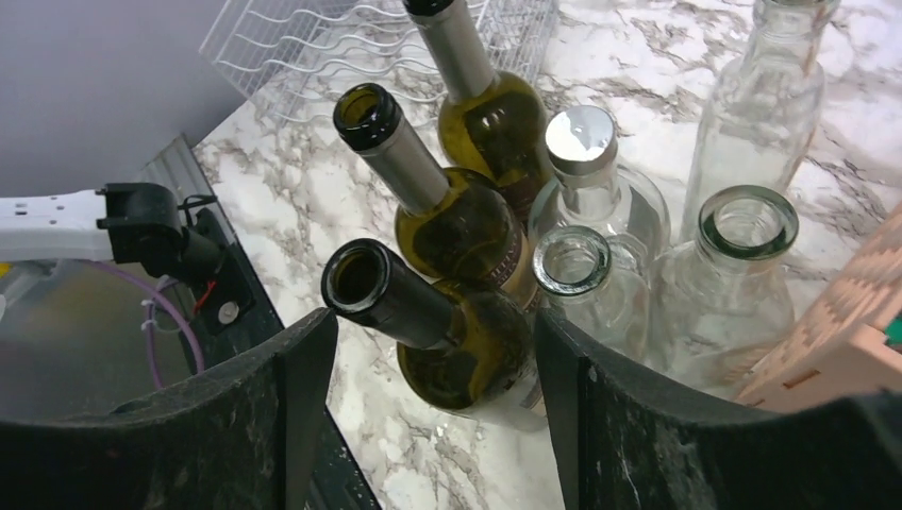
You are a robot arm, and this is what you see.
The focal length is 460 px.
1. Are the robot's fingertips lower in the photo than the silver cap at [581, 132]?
Yes.
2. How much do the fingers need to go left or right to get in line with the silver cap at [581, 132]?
6.6 cm right.
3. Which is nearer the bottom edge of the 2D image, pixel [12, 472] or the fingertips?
Pixel [12, 472].
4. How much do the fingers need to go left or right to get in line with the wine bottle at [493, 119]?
2.9 cm right.
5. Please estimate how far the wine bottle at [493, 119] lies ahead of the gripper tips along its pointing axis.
16.0 cm.
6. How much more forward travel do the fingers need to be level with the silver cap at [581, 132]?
10.5 cm.
